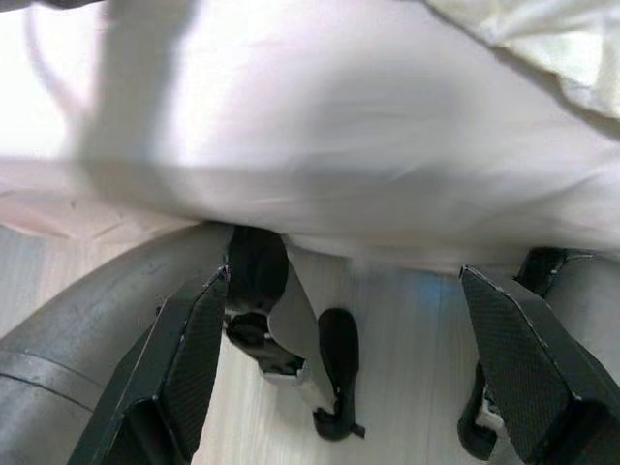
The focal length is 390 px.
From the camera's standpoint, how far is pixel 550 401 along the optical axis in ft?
0.232

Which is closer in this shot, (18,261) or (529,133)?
(529,133)

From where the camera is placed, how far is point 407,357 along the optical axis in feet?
2.026

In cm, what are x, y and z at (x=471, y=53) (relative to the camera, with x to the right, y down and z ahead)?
(9.0, -9.6, 21.6)

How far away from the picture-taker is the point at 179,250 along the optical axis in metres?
0.293

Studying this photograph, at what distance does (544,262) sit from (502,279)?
8.76 inches

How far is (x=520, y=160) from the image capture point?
21.6cm

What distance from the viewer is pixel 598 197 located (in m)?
0.213

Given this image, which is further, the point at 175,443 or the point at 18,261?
the point at 18,261

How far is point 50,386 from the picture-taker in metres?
0.176

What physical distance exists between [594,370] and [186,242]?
0.908 feet

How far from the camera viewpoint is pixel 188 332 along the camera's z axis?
79 millimetres

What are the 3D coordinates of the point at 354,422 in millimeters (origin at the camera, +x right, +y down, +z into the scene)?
(73, 322, 640)

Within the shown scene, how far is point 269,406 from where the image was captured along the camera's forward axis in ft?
2.154

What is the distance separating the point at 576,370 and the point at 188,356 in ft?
0.236

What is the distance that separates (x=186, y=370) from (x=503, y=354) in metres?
0.069

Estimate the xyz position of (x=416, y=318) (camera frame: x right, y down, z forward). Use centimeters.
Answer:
(17.0, 14.7, 62.6)

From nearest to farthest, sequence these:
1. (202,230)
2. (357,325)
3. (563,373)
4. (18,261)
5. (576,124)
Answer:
1. (563,373)
2. (576,124)
3. (202,230)
4. (357,325)
5. (18,261)

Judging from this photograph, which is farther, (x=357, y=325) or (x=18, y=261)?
(x=18, y=261)

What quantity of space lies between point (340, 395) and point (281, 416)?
0.110 metres

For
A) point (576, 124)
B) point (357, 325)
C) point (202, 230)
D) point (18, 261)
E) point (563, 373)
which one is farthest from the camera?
point (18, 261)

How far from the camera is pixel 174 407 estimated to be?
0.072 m

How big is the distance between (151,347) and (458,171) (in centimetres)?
20.7
